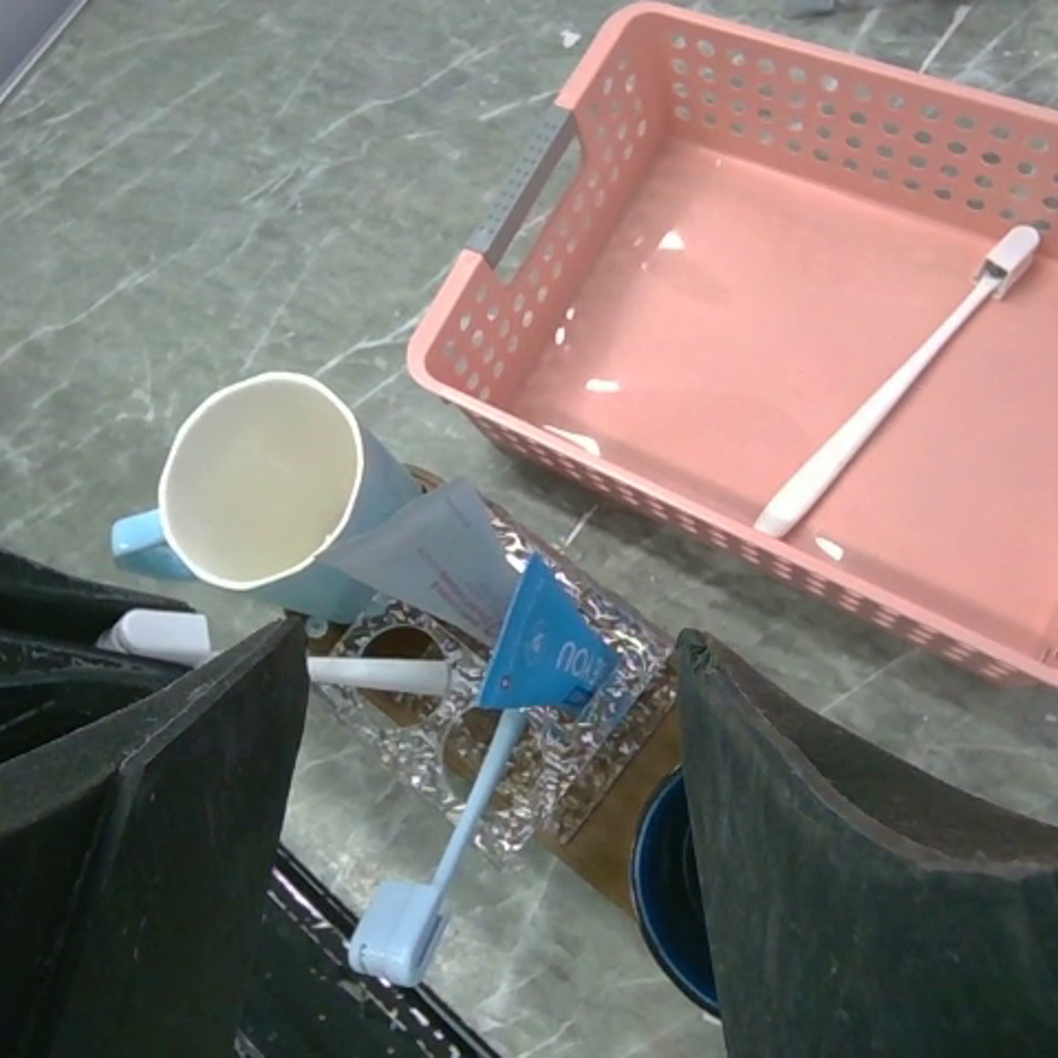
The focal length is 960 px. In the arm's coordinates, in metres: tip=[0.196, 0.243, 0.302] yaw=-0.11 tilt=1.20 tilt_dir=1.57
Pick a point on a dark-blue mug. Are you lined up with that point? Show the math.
Dark-blue mug: pixel (671, 909)
Going straight down, the gripper lands at: (688, 769)
Offset right in the image ≈ 0.003 m
Offset up in the image ≈ -0.050 m
Image right, in the arm's axes = (cos(yaw), sin(yaw)) = (cos(-0.11), sin(-0.11)) = (0.994, -0.110)
Image up, in the arm's axes = (-sin(yaw), cos(yaw)) = (0.110, 0.994)
Move = offset right · image right + offset up · image up = 0.003 · (0.994, -0.110) + (-0.050) · (0.110, 0.994) = (-0.003, -0.050) m
Target = tip + move = (0.196, 0.243) + (-0.003, -0.050) = (0.193, 0.193) m
Length of the move = √((-0.003)² + (-0.050)²) = 0.050 m
Lined up (within 0.02 m)? 0.050 ≥ 0.02, so no
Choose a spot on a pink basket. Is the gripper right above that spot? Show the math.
Pink basket: pixel (799, 186)
Going straight down, the gripper lands at: (688, 769)
Offset right in the image ≈ 0.069 m
Offset up in the image ≈ 0.283 m
Image right, in the arm's axes = (cos(yaw), sin(yaw)) = (cos(-0.11), sin(-0.11)) = (0.994, -0.110)
Image up, in the arm's axes = (-sin(yaw), cos(yaw)) = (0.110, 0.994)
Move = offset right · image right + offset up · image up = 0.069 · (0.994, -0.110) + 0.283 · (0.110, 0.994) = (0.100, 0.274) m
Target = tip + move = (0.196, 0.243) + (0.100, 0.274) = (0.296, 0.517) m
Length of the move = √(0.100² + 0.274²) = 0.292 m
Lined up (within 0.02 m)? 0.292 ≥ 0.02, so no
